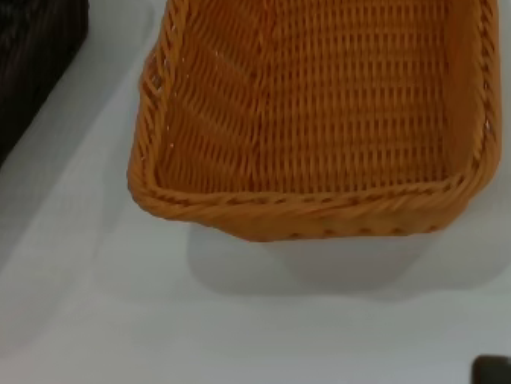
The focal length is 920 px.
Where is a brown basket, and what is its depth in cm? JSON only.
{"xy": [327, 40], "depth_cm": 59.5}
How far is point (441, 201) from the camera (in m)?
0.450
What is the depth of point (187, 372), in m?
0.499
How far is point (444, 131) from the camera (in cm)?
54.4
